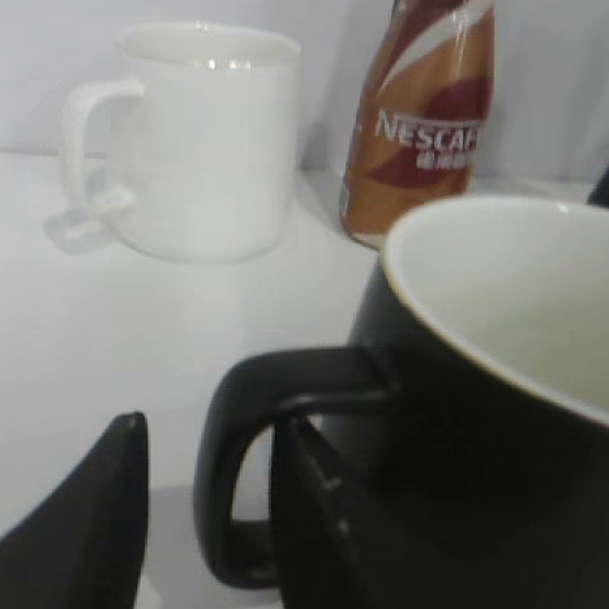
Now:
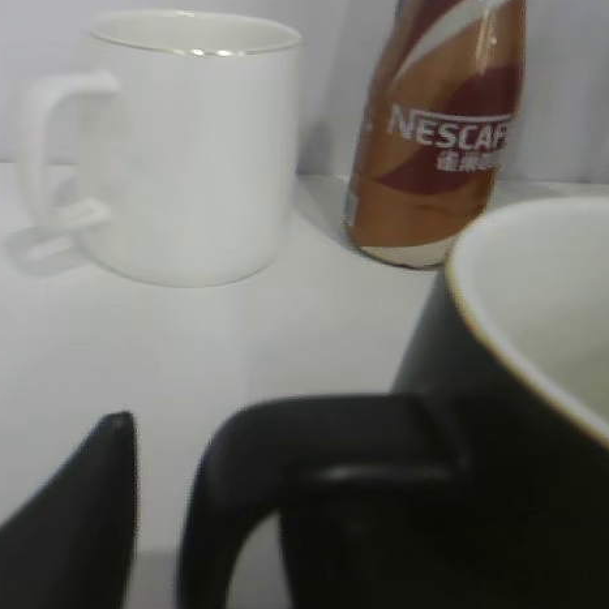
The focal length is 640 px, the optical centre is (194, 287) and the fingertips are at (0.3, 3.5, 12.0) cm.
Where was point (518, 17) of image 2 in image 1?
[487, 35]
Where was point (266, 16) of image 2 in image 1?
[273, 27]
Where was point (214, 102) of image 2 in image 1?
[224, 108]
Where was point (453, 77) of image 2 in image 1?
[430, 87]
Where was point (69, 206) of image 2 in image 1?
[101, 193]
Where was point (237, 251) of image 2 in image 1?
[244, 235]
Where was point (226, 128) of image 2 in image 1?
[234, 130]
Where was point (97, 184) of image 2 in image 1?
[125, 175]
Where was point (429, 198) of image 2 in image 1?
[411, 192]
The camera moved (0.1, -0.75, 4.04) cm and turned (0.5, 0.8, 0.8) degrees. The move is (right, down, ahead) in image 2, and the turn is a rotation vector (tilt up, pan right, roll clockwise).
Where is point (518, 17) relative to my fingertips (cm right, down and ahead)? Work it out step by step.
Same point in image 1: (487, 35)
Lens distortion: small
Without the rotation = (487, 35) rotated by (-0.5, -0.8, -0.8) degrees = (472, 39)
Disparity in x = 472 - 518 = -46 px
Pixels from centre = 472 - 194 = 278 px
Depth = (focal length · move right - pixels from centre · move ahead) / disparity = (640 · 0.1 - 278 · 4.04) / (-46) = (64 - 1123.12) / (-46) = -1059.12 / (-46) = 23.0 cm
Right of the camera ≈ 11.5 cm
Down from the camera ≈ -9.6 cm
Offset = (right, down, depth) - fingertips = (11.5, -9.6, 23.0) - (0.3, 3.5, 12.0) = (11.2, -13.1, 11.0) cm
Between the fingers? no
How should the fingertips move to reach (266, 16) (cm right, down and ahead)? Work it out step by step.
Same point in image 1: (273, 27)
Lens distortion: small
Without the rotation = (273, 27) rotated by (-0.5, -0.8, -0.8) degrees = (260, 33)
Disparity in y = 33 - 16 = 17 px
Pixels from centre = 33 - 287 = -254 px
Depth = (focal length · move down - pixels from centre · move ahead) / disparity = (640 · (-0.75) - (-254) · 4.04) / 17 = (-480 - (-1026.16)) / 17 = 546.16 / 17 = 32.1 cm
Right of the camera = (x - centre x) · depth / focal length = (266 - 194) · 32.1 / 640 = 3.6 cm
Down from the camera = (y - centre y) · depth / focal length = (16 - 287) · 32.1 / 640 = -13.6 cm
Offset = (right, down, depth) - fingertips = (3.6, -13.6, 32.1) - (0.3, 3.5, 12.0) = (3.3, -17.1, 20.1) cm
Between the fingers? no
